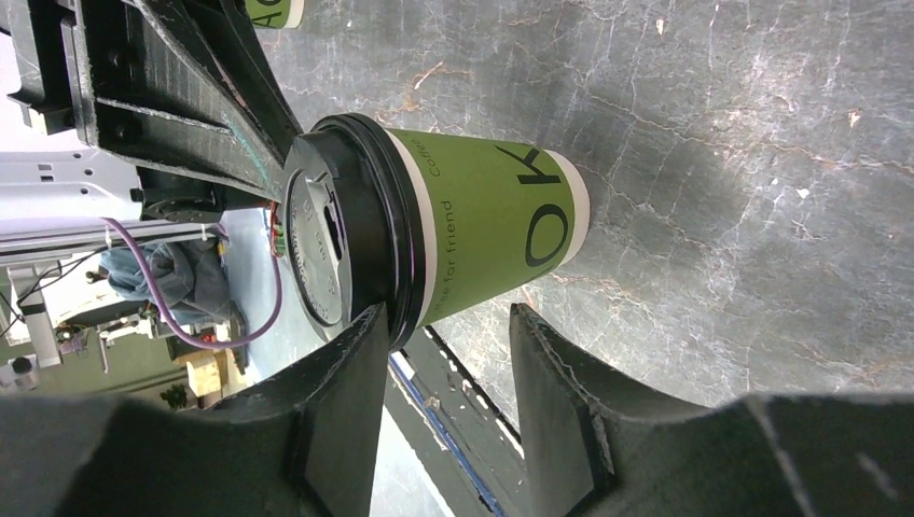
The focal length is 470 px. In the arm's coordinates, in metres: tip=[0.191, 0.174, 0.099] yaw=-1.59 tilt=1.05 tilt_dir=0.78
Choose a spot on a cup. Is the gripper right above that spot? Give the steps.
Cup: at (485, 232)
Where the gripper would land: (619, 265)
Offset right in the image ≈ -0.008 m
Offset up in the image ≈ 0.023 m
Image right, in the arm's axes = (cos(yaw), sin(yaw)) = (cos(-1.59), sin(-1.59)) = (-0.019, -1.000)
Image up, in the arm's axes = (-sin(yaw), cos(yaw)) = (1.000, -0.019)
Move = offset right × image right + offset up × image up = -0.008 × (-0.019, -1.000) + 0.023 × (1.000, -0.019) = (0.023, 0.008) m
Goal = tip + move = (0.191, 0.174) + (0.023, 0.008) = (0.214, 0.182) m
Distance to move = √(0.023² + 0.008²) = 0.024 m
Lined up (within 0.02 m)? 0.024 ≥ 0.02, so no
